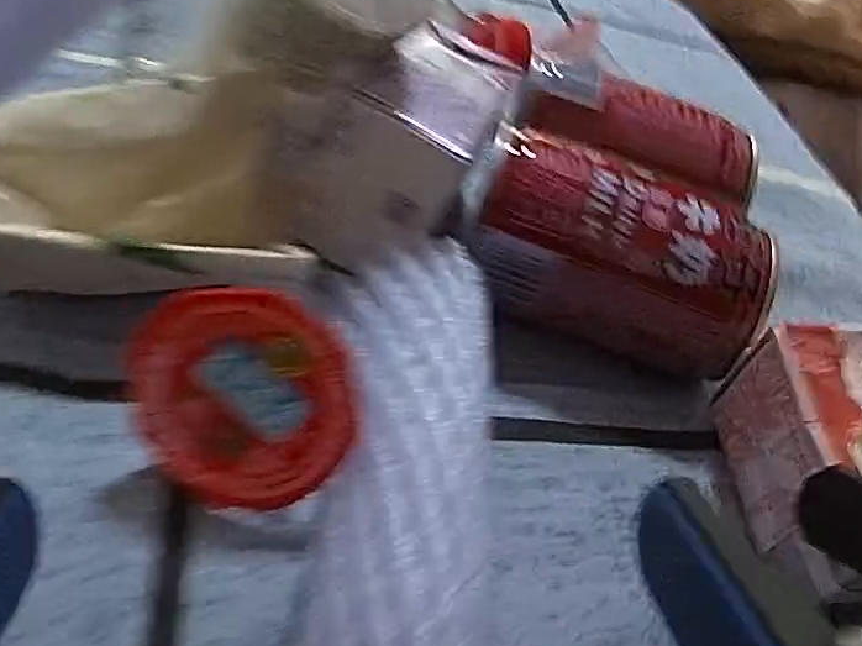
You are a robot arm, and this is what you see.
[request] If the red round lid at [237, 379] were dragged vertically to the bottom of the photo, would the bottom-left quarter contain it?
[reply] Yes.
[request] If a hand at the photo's centre retreats from the red round lid, does it go left or right?
[reply] Right.
